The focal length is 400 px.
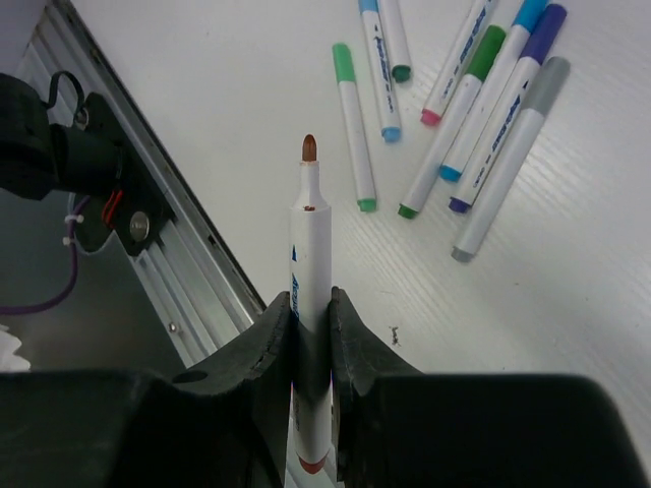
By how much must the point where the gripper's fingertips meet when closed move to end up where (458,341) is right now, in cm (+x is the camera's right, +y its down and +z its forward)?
(8.3, 3.7, 9.0)

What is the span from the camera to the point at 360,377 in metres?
0.072

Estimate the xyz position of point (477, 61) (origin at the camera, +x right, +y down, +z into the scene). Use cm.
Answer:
(8.8, -10.9, 23.4)

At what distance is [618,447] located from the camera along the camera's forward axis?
3.1cm

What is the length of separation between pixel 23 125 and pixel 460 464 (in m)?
0.386

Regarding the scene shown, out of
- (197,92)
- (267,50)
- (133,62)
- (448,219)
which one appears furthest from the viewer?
(133,62)

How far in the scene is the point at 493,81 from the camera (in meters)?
0.229

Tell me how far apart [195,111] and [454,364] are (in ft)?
1.001

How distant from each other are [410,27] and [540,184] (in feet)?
0.443

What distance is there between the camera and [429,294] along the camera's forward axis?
249mm

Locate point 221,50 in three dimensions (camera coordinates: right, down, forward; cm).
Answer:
(-9.4, -17.5, 35.5)

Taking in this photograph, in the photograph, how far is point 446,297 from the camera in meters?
0.244

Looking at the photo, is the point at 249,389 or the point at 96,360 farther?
the point at 96,360

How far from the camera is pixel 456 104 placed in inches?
9.41

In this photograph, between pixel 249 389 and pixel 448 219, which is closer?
pixel 249 389

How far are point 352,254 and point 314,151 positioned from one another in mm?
163

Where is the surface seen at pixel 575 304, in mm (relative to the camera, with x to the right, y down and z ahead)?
(130, 30, 209)

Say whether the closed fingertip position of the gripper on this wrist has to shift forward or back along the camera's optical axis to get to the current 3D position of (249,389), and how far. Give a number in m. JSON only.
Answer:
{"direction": "back", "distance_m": 0.087}

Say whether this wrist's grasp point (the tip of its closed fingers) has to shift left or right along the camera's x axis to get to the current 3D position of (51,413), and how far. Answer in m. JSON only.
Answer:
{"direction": "left", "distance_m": 0.018}

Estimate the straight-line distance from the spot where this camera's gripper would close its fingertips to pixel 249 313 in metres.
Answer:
0.184

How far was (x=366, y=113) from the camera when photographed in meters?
0.278

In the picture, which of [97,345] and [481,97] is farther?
[97,345]

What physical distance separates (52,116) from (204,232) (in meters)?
0.317

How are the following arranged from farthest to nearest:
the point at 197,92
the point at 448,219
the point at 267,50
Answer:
the point at 197,92
the point at 267,50
the point at 448,219

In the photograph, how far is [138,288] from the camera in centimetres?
39.3

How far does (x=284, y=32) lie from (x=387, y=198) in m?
0.167

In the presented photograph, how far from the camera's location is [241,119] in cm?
33.8
